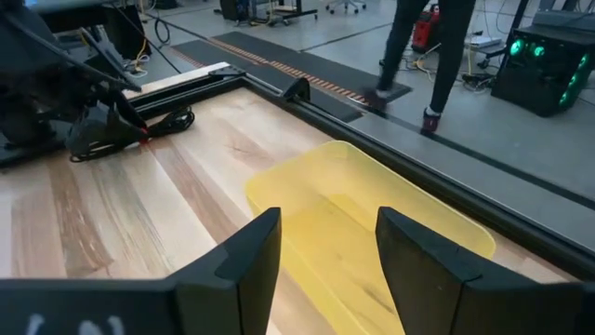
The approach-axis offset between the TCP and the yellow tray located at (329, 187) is 23.1 cm.
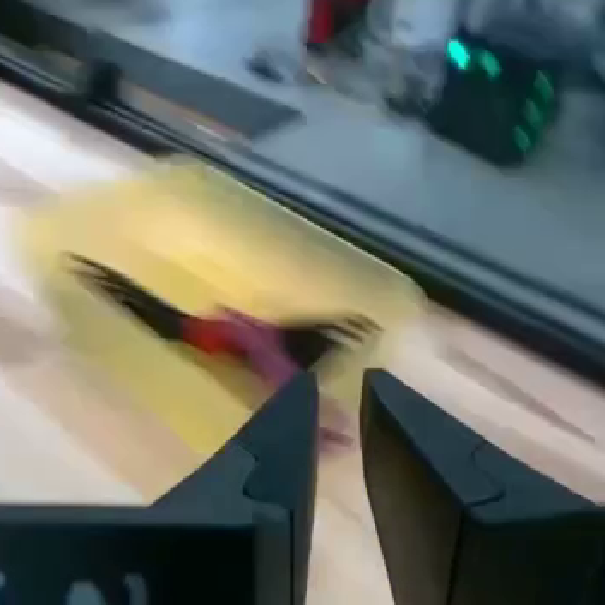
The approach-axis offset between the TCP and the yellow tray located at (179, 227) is 28.0 cm.
